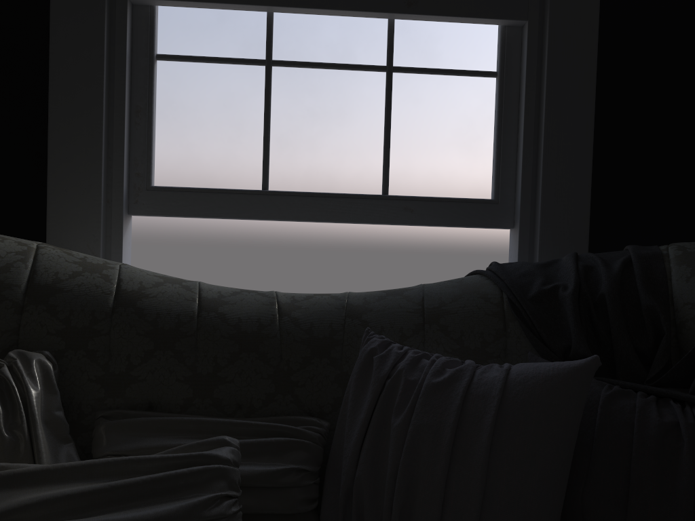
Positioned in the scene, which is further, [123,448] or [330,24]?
[330,24]

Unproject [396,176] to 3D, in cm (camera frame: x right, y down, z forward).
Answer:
(18, -34, 216)

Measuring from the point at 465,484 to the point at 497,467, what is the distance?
7 centimetres

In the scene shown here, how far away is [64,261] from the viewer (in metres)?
1.56

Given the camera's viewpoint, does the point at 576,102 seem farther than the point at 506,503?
Yes

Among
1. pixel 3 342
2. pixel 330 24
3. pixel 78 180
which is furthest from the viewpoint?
pixel 330 24

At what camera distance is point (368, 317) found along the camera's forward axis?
158 centimetres

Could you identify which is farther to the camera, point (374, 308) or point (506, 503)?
point (374, 308)

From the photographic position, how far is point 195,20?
82.7 inches

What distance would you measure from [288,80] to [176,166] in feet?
1.64

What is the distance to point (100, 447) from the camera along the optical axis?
1.32m

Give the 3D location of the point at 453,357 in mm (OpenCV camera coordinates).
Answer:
(265, 212, 1504)

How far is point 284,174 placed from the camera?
2136 mm

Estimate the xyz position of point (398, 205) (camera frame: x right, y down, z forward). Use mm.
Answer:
(180, -239, 2137)

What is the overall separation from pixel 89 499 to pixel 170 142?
1379mm

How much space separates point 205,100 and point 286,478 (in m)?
1.38

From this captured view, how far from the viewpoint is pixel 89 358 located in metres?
1.44

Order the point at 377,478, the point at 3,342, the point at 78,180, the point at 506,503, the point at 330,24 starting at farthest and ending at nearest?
the point at 330,24 > the point at 78,180 > the point at 3,342 > the point at 377,478 > the point at 506,503

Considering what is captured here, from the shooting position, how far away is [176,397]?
145cm

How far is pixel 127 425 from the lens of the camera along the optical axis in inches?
53.1

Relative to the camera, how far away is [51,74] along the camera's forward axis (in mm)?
1972

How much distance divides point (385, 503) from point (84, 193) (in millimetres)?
1435

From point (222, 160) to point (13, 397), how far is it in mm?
1122
